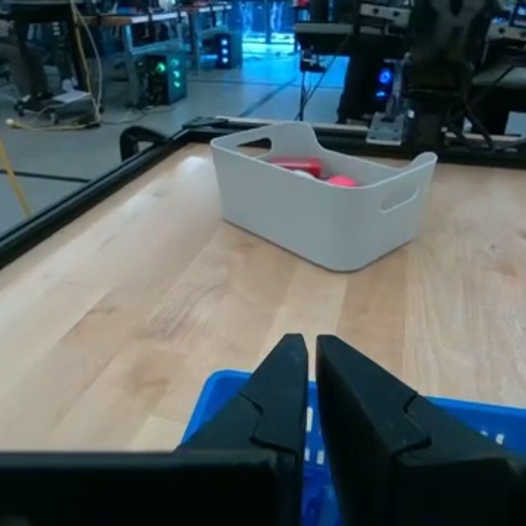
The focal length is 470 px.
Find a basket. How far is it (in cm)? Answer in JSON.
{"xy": [339, 225], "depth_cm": 38.8}
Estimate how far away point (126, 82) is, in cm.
482.4
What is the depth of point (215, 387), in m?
0.22
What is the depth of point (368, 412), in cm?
6.9
